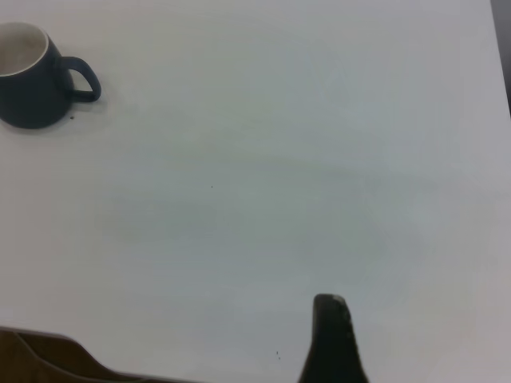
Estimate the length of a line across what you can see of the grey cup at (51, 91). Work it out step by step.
Physical size ≈ 9.9 cm
Edges: (51, 39), (51, 125)
Size in the image = 125 - 39 = 86 px
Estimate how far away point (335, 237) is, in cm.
50.4
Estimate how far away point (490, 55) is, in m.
0.63
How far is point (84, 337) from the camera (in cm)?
45.2
